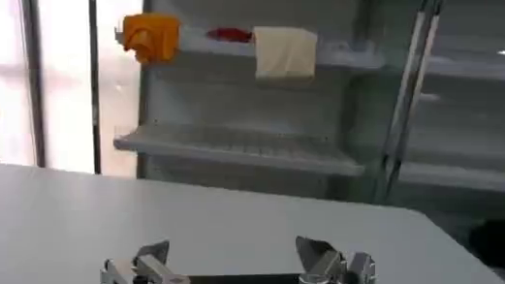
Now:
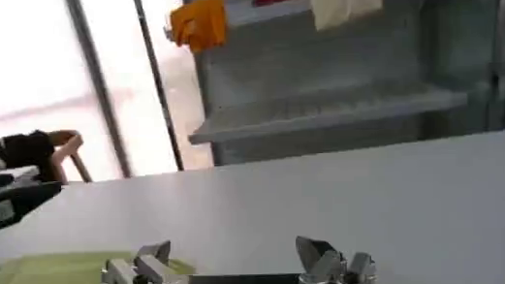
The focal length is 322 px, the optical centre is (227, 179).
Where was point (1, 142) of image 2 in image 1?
out of view
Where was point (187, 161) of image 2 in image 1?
[106, 165]
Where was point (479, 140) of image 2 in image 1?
[353, 208]
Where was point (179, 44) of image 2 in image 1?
[127, 48]
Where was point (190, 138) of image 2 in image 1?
[116, 142]
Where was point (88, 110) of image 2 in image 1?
[13, 84]
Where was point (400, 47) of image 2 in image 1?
[325, 112]
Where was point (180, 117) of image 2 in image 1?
[110, 119]
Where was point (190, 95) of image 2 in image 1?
[129, 100]
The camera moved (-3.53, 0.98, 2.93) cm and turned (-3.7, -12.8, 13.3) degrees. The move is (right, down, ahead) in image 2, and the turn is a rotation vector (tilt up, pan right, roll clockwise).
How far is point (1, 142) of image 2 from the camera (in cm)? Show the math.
Match in image 1: out of view, so can't triangulate
Depth ≈ 179.7 cm
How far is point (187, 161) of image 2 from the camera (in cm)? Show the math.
Match in image 1: (106, 165)
Lens distortion: small
Corrected for the turn = (106, 165) rotated by (3.7, 12.8, -13.3) degrees = (180, 164)
Disparity in x = 180 − 187 = -7 px, too small to triangulate
Depth ≈ 185.8 cm
